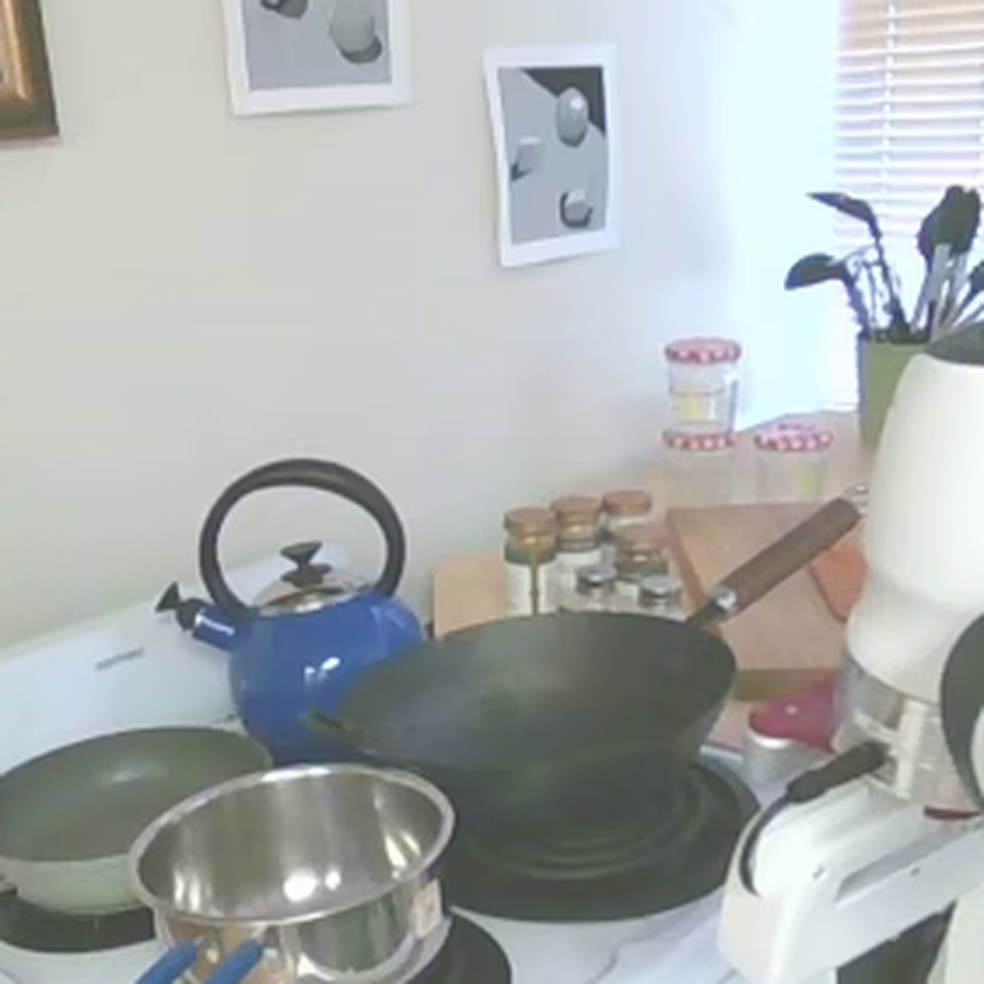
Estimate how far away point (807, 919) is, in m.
0.54
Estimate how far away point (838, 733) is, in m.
0.56
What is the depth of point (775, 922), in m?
0.53
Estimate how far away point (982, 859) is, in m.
0.59
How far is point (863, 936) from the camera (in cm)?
56.7
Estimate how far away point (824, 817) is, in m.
0.53
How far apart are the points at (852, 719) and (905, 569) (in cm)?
7.4
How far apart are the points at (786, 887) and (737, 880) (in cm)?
2.5
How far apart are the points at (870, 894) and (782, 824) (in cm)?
6.2
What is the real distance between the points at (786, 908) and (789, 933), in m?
0.01
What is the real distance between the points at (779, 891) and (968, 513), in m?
0.16
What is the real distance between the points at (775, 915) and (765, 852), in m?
0.03
